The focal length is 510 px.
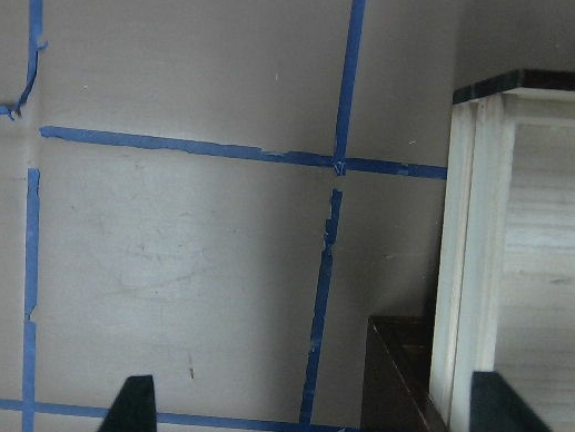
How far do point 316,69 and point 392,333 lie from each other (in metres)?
0.21

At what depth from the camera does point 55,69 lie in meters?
0.38

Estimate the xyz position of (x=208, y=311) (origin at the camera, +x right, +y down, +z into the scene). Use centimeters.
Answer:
(-6.6, 8.0, 43.3)

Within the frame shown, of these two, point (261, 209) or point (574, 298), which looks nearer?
point (574, 298)

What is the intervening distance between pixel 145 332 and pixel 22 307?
103 mm

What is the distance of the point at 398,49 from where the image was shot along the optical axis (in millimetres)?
396

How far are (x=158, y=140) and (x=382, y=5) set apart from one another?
20.1cm

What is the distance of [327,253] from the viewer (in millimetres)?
428

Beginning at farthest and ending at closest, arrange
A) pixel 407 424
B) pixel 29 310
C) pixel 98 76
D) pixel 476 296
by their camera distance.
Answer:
pixel 29 310 → pixel 98 76 → pixel 407 424 → pixel 476 296

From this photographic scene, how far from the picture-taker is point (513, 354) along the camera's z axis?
1.116 ft

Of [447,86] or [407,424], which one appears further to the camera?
[447,86]

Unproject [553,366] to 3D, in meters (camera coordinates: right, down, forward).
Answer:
(0.174, 0.099, 0.346)

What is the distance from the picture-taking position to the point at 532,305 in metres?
0.34

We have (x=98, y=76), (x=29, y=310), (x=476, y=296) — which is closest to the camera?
(x=476, y=296)

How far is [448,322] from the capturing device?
31.7 centimetres

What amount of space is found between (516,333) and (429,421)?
85 millimetres

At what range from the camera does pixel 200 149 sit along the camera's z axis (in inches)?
15.84

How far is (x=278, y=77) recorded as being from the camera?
395 mm

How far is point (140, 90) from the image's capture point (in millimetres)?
391

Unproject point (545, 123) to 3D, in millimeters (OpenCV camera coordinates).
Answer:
(147, -53, 296)

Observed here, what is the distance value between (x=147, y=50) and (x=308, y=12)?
0.413 feet

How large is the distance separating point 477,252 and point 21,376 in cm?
38.3

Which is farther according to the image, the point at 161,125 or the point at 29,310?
the point at 29,310
